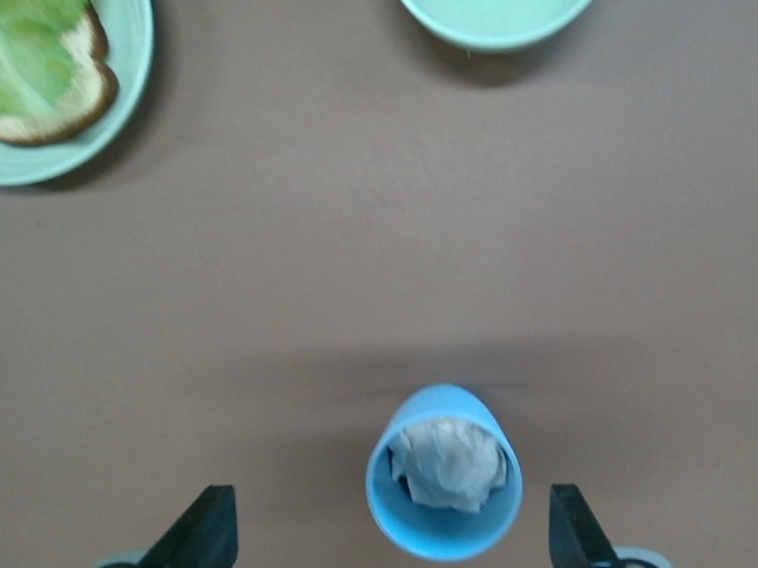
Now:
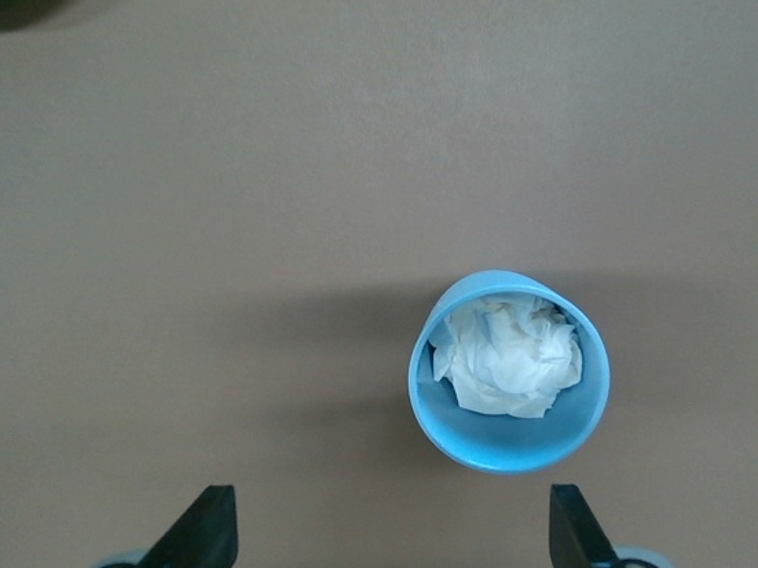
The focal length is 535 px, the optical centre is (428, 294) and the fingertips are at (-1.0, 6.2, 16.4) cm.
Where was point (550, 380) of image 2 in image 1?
[483, 480]
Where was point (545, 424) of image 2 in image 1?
[477, 520]
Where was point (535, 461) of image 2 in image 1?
[468, 550]
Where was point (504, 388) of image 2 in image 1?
[447, 487]
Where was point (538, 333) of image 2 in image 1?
[472, 443]
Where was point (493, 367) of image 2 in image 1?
[438, 471]
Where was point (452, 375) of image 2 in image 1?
[406, 474]
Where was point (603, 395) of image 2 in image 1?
[517, 499]
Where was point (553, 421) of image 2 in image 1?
[483, 518]
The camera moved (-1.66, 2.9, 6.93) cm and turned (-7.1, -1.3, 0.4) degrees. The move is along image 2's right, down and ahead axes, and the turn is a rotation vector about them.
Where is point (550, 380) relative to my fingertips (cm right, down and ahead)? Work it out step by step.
In image 1: (483, 480)
Lens distortion: small
Without the rotation = (483, 480) rotated by (7.1, 1.3, -0.4) degrees = (494, 408)
Disparity in x = 494 - 550 = -56 px
Pixels from centre = 494 - 428 = 66 px
Depth = (focal length × move right - pixels from centre × move ahead) / disparity = (535 × (-1.66) - 66 × 6.93) / (-56) = (-888.1 - 457.38) / (-56) = -1345.48 / (-56) = 24.0 cm
Right of the camera = (x - centre x) × depth / focal length = (550 - 428) × 24.0 / 535 = 5.5 cm
Down from the camera = (y - centre y) × depth / focal length = (380 - 294) × 24.0 / 535 = 3.9 cm
Offset = (right, down, depth) - fingertips = (5.5, 3.9, 24.0) - (-1.0, 6.2, 16.4) = (6.5, -2.3, 7.6) cm
Is that point where the fingertips would close? no
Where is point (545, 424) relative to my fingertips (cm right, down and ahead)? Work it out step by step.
In image 1: (477, 520)
Lens distortion: small
Without the rotation = (477, 520) rotated by (7.1, 1.3, -0.4) degrees = (488, 445)
Disparity in x = 488 - 545 = -57 px
Pixels from centre = 488 - 428 = 60 px
Depth = (focal length × move right - pixels from centre × move ahead) / disparity = (535 × (-1.66) - 60 × 6.93) / (-57) = (-888.1 - 415.8) / (-57) = -1303.9 / (-57) = 22.9 cm
Right of the camera = (x - centre x) × depth / focal length = (545 - 428) × 22.9 / 535 = 5.0 cm
Down from the camera = (y - centre y) × depth / focal length = (424 - 294) × 22.9 / 535 = 5.6 cm
Offset = (right, down, depth) - fingertips = (5.0, 5.6, 22.9) - (-1.0, 6.2, 16.4) = (6.0, -0.6, 6.5) cm
Is that point where the fingertips would close? no
